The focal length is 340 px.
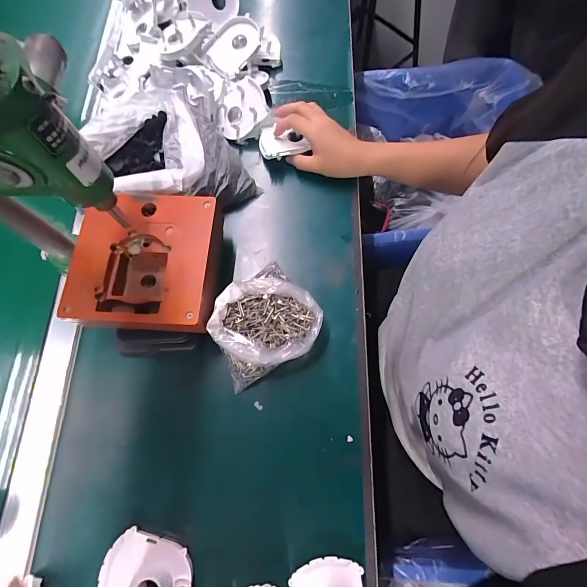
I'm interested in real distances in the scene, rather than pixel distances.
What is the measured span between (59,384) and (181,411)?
0.608 ft

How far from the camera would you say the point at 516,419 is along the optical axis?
0.218m

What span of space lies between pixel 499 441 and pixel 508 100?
69.8 cm

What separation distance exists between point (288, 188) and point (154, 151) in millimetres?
196

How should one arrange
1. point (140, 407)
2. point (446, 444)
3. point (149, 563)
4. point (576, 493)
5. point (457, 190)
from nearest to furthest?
point (576, 493)
point (446, 444)
point (149, 563)
point (140, 407)
point (457, 190)

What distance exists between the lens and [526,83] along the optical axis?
65.0 cm

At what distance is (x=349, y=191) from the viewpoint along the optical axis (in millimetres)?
459

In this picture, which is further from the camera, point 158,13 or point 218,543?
point 158,13

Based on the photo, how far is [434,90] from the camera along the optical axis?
0.682 m

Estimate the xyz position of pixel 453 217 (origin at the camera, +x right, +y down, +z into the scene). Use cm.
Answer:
(14.3, -6.8, 30.3)

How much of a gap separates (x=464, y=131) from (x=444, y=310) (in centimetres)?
67.2

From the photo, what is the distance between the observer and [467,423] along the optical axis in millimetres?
240

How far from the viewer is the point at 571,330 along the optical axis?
216mm

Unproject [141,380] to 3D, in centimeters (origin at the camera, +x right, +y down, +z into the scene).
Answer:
(-18.7, 10.6, 41.6)

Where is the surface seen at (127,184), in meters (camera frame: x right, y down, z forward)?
(-0.197, -0.129, 0.401)

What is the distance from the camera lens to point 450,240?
11.76 inches

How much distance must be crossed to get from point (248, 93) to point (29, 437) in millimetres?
542

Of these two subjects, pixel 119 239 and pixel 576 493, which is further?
pixel 119 239

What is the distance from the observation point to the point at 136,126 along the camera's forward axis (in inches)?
18.50

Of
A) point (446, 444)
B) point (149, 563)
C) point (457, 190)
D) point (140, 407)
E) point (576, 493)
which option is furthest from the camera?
point (457, 190)

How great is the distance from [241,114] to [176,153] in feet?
0.390

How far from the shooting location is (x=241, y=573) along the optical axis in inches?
13.10

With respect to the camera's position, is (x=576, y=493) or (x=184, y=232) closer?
(x=576, y=493)
